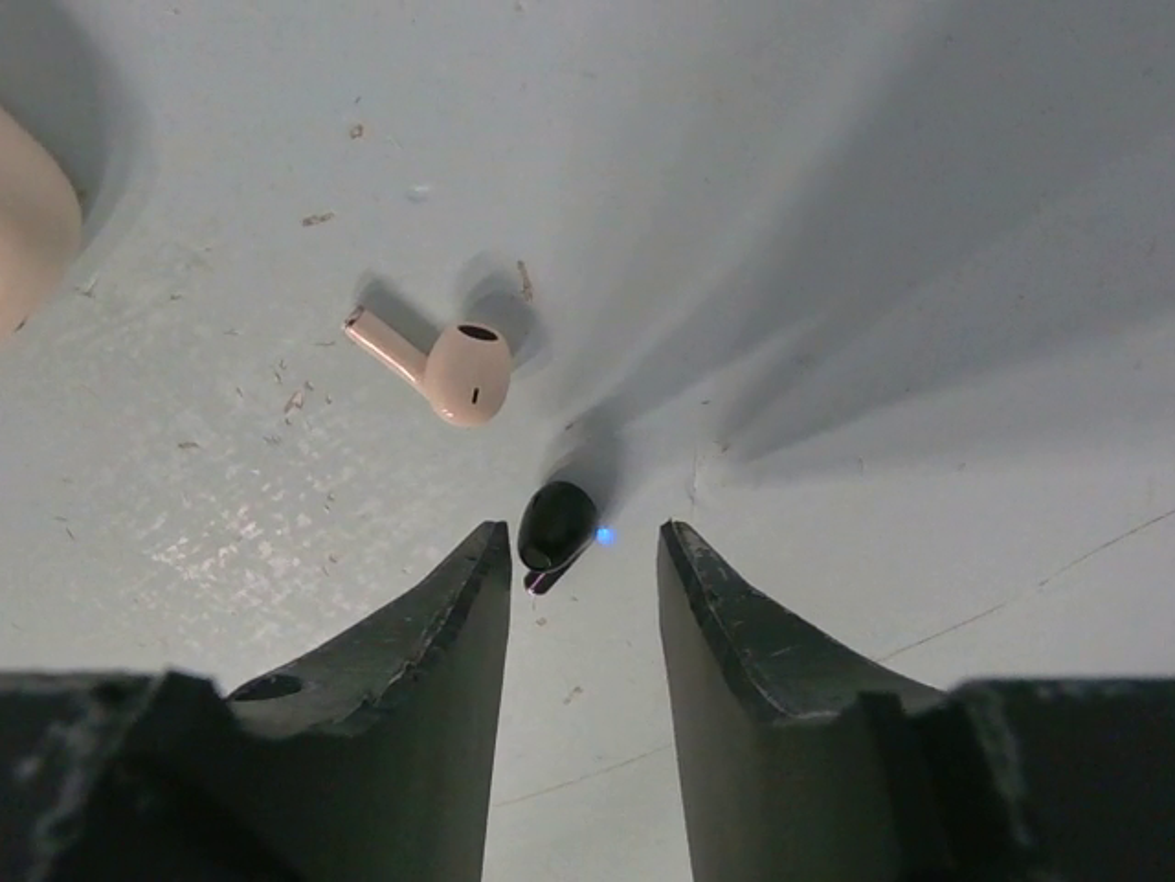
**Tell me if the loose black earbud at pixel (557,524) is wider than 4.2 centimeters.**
No

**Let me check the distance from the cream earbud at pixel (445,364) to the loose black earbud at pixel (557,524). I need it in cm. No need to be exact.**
About 4 centimeters

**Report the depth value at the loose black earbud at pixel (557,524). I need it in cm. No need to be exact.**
About 16 centimeters

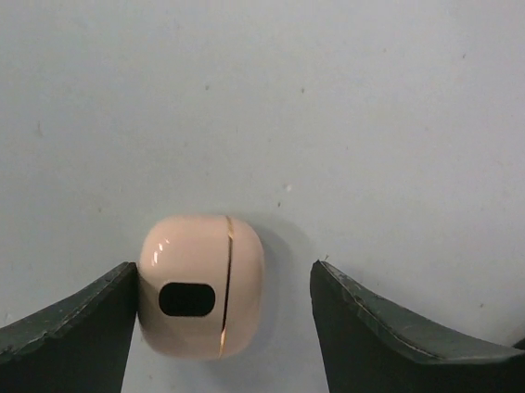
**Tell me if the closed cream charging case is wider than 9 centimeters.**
No

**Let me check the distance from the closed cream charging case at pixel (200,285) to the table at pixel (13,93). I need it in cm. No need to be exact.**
About 9 centimeters

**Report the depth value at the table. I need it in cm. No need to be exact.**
About 13 centimeters

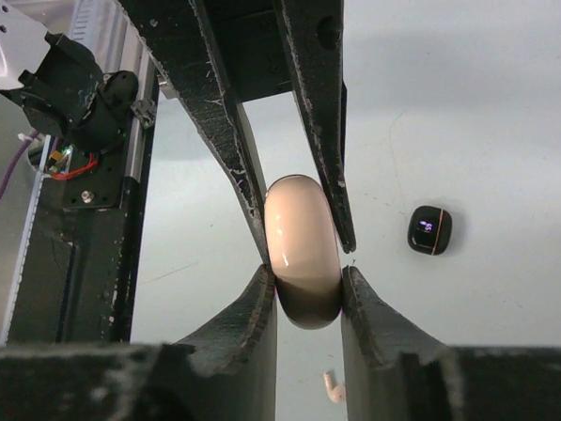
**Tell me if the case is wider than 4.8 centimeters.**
No

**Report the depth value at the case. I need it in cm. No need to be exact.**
About 13 centimeters

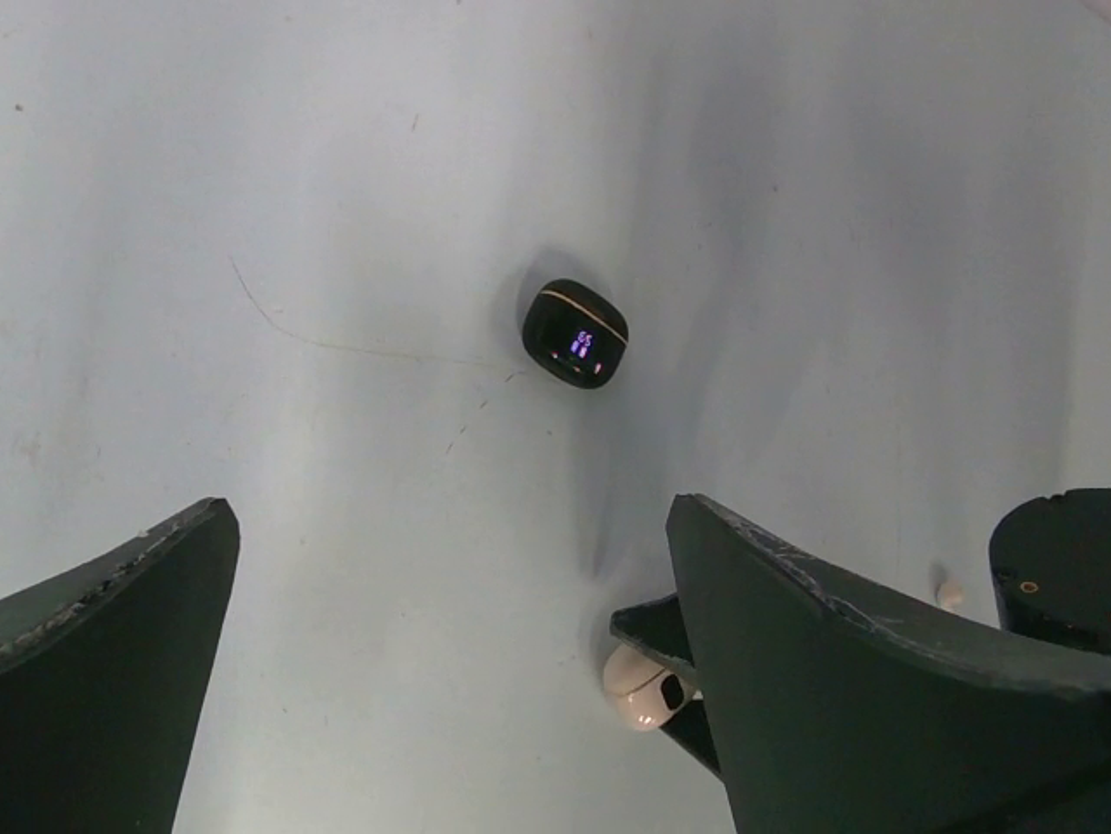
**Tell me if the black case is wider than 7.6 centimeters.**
No

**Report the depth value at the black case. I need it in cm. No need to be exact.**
About 36 centimeters

